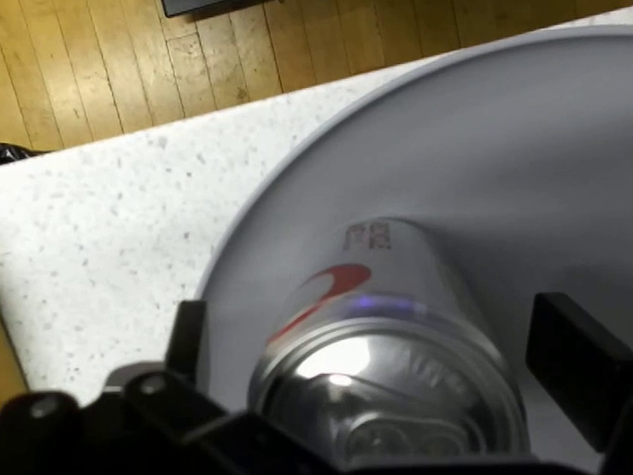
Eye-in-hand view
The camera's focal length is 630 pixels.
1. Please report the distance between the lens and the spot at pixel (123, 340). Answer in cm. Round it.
23 cm.
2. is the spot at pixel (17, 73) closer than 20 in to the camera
No.
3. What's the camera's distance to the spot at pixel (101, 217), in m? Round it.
0.23 m.
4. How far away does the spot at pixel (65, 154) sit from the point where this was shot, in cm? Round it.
22 cm.
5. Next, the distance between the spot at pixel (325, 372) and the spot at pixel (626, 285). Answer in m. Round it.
0.13 m.
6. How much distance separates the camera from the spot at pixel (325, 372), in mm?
132 mm.
